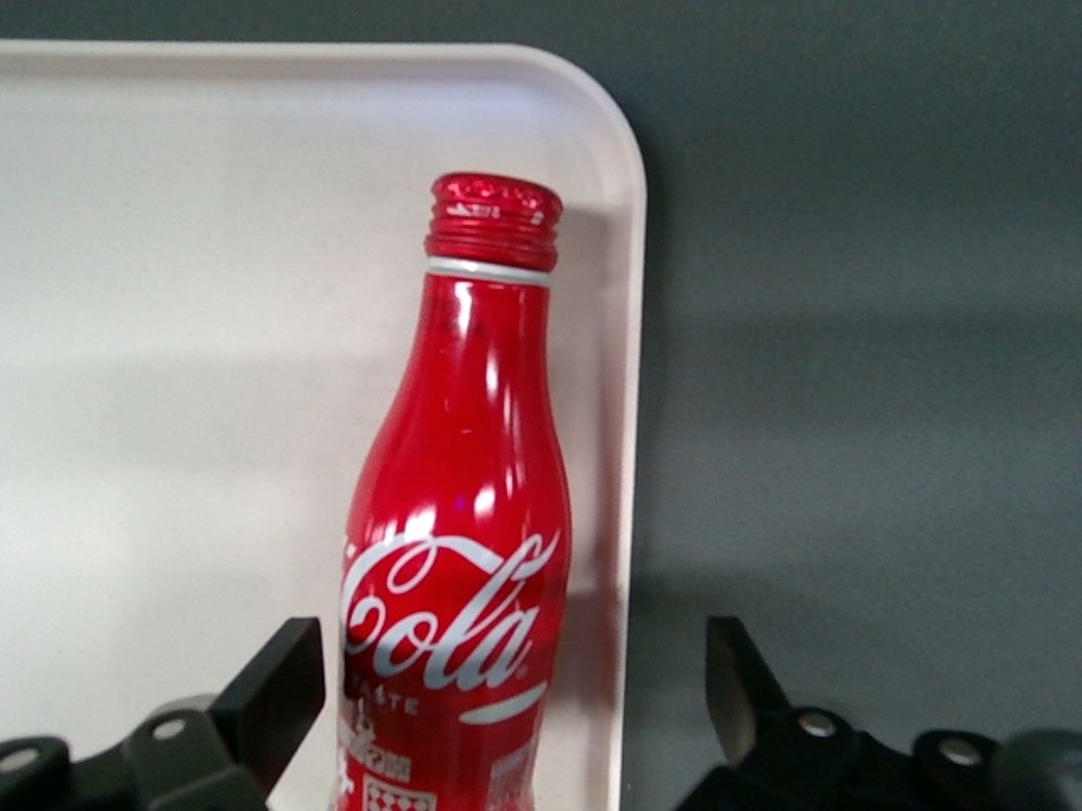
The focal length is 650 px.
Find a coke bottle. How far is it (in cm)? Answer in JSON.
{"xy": [457, 561], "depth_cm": 12.9}
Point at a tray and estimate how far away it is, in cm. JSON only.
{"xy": [215, 203], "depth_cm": 17.0}
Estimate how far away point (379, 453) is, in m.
0.140
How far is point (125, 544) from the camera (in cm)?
18.7
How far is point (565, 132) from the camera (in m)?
0.164
